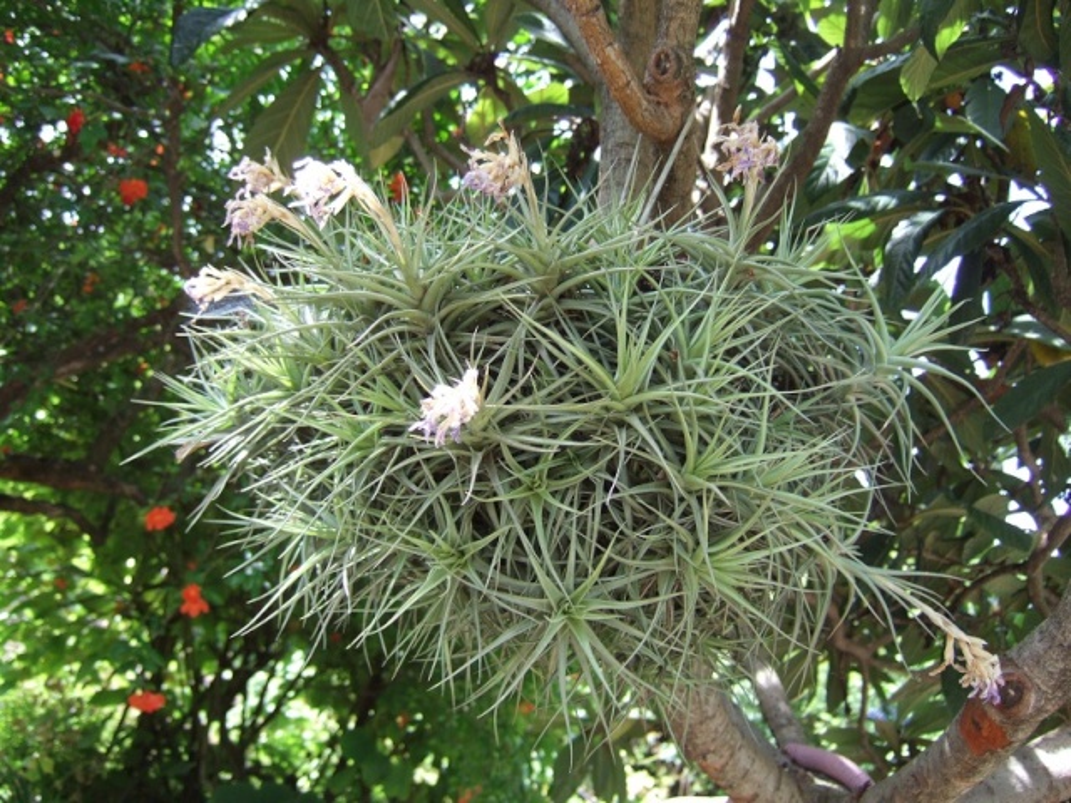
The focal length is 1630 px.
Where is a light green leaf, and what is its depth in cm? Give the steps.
Location: (969, 236)
Opposite edges: (919, 273), (1021, 201)
Span in pixels = √((1021 - 919)² + (273 - 201)²) = 125 px
Physical span ≈ 8.6 cm
Distance from the camera = focal length × physical span / span in pixels = 1630 × 8.6 / 125 = 112.1 cm
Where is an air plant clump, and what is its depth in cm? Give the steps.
Location: (553, 435)
Opposite edges: (171, 382), (994, 663)
Span in pixels = √((994 - 171)² + (663 - 382)²) = 870 px
Physical span ≈ 45.5 cm
Distance from the camera = focal length × physical span / span in pixels = 1630 × 45.5 / 870 = 85.2 cm
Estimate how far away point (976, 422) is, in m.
1.346
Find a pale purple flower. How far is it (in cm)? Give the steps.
Location: (449, 409)
Opposite edges: (425, 439), (479, 372)
Span in pixels = √((479 - 425)² + (439 - 372)²) = 86 px
Physical span ≈ 4.0 cm
Distance from the camera = focal length × physical span / span in pixels = 1630 × 4.0 / 86 = 75.8 cm
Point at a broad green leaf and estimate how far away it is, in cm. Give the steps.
Location: (871, 206)
Opposite edges: (804, 219), (931, 196)
Span in pixels = √((931 - 804)² + (219 - 196)²) = 129 px
Physical span ≈ 9.6 cm
Distance from the camera = focal length × physical span / span in pixels = 1630 × 9.6 / 129 = 121.3 cm
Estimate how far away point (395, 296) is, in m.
0.844
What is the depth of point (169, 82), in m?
1.715
